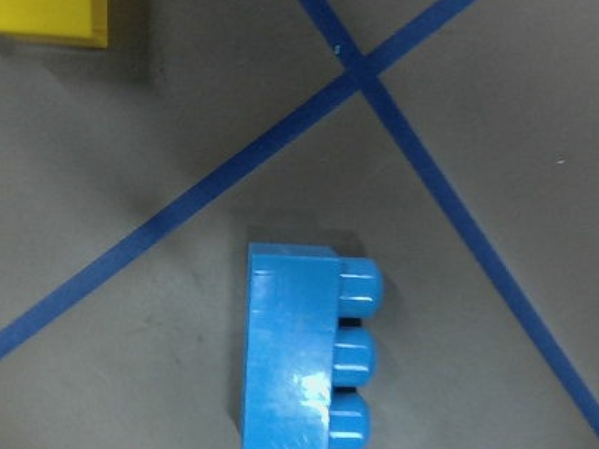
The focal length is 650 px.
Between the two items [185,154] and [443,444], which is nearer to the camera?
[185,154]

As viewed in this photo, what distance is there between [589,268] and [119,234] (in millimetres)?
221

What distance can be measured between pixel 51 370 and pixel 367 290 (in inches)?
5.72

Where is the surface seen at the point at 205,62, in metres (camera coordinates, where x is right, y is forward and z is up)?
(-0.040, 0.282, 0.068)

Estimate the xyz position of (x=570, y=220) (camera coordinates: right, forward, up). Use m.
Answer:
(0.128, 0.306, 0.002)

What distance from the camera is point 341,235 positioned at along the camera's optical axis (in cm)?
29.7

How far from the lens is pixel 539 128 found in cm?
29.9

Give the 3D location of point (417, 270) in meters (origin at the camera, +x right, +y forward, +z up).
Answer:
(0.055, 0.303, -0.022)

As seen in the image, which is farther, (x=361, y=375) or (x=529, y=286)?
(x=529, y=286)

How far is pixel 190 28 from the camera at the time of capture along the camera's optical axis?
28.0cm

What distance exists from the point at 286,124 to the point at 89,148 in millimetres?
84

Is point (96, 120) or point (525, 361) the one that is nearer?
point (96, 120)

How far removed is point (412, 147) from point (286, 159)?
57 mm

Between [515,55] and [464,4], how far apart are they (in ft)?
0.10

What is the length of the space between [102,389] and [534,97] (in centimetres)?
23.7

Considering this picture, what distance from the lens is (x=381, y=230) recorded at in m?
0.30

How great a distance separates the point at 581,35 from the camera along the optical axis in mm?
296

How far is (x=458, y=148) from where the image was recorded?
0.30 metres

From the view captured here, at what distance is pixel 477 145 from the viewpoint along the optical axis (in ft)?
0.98

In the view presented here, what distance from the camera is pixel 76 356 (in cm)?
29.3

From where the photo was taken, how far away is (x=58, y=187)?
0.28m
